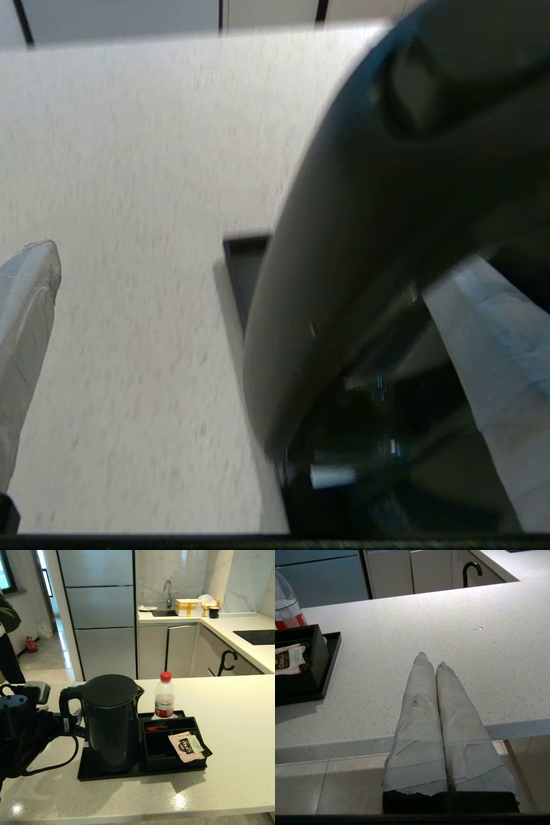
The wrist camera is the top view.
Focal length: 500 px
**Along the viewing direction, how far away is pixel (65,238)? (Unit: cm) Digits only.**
34.6

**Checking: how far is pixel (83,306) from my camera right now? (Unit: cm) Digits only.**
31.4

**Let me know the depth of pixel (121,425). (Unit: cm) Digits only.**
27.1

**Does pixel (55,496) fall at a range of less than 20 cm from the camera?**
No

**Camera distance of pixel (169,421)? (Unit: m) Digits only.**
0.277

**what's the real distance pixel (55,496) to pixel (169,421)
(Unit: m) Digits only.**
0.072

